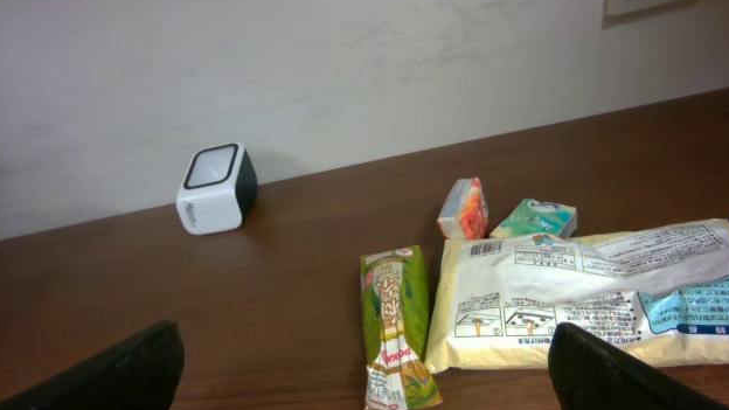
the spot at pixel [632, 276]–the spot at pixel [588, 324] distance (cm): 5.4
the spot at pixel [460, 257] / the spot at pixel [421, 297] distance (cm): 4.9
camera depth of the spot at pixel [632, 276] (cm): 25.2
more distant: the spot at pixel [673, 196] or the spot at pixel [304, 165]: spot at pixel [304, 165]
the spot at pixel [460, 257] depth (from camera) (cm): 31.1
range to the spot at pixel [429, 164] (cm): 57.6
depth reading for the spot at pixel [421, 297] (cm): 29.1
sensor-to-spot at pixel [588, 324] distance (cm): 23.0
